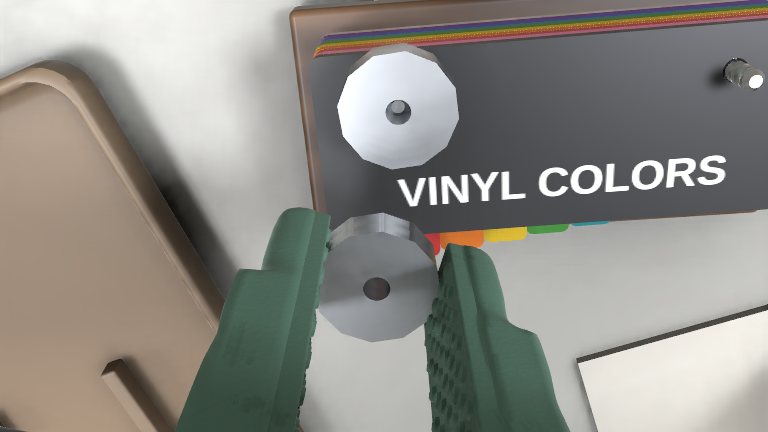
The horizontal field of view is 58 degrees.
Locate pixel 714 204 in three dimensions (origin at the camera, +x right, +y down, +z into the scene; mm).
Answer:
(85, -3, 179)

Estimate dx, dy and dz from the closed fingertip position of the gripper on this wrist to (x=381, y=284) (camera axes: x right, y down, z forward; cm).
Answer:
(0.1, 0.4, 0.1)

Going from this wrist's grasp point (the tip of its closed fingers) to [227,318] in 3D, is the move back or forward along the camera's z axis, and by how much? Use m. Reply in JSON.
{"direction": "back", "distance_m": 0.048}

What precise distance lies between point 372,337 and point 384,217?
1.05 inches

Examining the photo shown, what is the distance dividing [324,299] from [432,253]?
25 mm

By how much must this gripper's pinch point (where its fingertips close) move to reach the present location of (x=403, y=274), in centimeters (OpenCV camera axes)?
(0.5, 0.1, -0.7)

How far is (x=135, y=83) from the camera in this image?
0.208m

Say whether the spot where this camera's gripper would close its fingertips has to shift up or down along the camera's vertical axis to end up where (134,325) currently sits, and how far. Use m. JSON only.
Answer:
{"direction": "down", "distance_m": 0.026}

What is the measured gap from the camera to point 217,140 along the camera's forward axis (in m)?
0.215

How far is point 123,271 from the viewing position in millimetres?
229

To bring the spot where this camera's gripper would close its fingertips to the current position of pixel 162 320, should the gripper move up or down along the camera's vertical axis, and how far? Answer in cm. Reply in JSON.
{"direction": "down", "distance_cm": 2.4}

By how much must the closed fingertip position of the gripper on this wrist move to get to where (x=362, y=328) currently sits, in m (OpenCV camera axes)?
(-0.003, 0.013, -0.002)

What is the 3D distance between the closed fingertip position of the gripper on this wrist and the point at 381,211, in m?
0.030

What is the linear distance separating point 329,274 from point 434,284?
0.072 feet

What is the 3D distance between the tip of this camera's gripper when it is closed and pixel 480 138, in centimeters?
4.3

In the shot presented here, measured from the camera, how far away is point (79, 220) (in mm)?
221

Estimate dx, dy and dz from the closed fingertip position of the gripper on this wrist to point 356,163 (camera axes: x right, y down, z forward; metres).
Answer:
(-0.006, -0.024, 0.022)

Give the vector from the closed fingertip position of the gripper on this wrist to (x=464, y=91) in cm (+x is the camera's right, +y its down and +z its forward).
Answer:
(2.0, -4.1, 1.4)

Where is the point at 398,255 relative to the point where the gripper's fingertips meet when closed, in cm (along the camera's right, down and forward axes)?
(0.4, -0.3, -0.9)

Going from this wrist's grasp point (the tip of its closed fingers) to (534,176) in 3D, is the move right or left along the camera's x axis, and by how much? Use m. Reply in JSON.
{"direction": "right", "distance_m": 0.039}
